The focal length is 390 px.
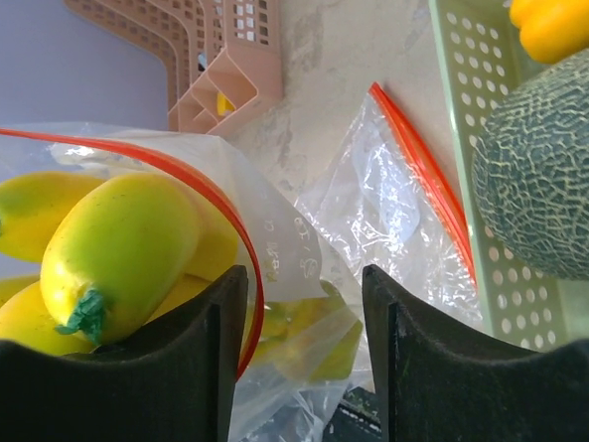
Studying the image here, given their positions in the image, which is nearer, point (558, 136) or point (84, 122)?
point (558, 136)

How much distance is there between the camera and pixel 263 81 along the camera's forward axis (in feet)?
1.898

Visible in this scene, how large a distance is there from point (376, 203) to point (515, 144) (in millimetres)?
245

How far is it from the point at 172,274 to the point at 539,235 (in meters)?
0.162

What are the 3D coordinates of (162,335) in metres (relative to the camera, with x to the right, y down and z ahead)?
(-0.028, 0.024, 0.083)

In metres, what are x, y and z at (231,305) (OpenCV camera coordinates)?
(-0.018, 0.025, 0.115)

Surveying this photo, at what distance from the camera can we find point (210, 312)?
9.8cm

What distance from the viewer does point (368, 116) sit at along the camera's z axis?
435mm

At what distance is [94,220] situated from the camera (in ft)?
0.332

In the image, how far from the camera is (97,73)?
77.6 centimetres

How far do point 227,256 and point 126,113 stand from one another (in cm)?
75.9

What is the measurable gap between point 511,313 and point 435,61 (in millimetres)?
240

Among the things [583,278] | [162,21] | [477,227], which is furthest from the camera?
[162,21]

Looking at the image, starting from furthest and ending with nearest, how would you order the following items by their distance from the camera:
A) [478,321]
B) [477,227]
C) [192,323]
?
[478,321]
[477,227]
[192,323]

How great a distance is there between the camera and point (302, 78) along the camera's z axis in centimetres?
55.2

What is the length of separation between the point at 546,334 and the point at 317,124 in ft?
1.201

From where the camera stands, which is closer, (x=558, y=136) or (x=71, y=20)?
(x=558, y=136)

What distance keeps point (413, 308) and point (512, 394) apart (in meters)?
0.052

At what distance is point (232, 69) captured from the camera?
612mm

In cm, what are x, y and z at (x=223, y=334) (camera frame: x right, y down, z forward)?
(-1.9, 3.0, 10.3)

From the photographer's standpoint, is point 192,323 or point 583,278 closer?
point 192,323

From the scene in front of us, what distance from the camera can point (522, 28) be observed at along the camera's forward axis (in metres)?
0.235

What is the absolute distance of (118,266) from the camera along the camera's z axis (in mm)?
97
